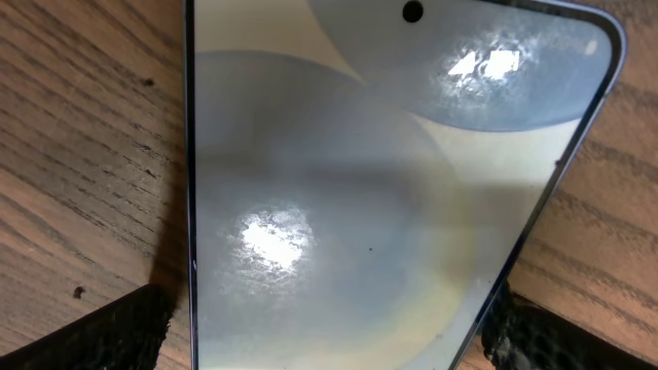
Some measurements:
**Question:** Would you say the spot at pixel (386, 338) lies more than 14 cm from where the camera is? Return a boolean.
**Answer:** False

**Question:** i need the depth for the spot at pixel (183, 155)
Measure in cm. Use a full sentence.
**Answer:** The spot at pixel (183, 155) lies at roughly 7.5 cm from the camera.

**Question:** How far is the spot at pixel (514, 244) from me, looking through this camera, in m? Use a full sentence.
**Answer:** The range from the camera to the spot at pixel (514, 244) is 0.074 m.

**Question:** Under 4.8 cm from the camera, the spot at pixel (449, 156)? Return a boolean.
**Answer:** False

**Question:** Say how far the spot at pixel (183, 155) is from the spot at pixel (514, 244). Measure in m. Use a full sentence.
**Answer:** The straight-line distance between the spot at pixel (183, 155) and the spot at pixel (514, 244) is 0.076 m.

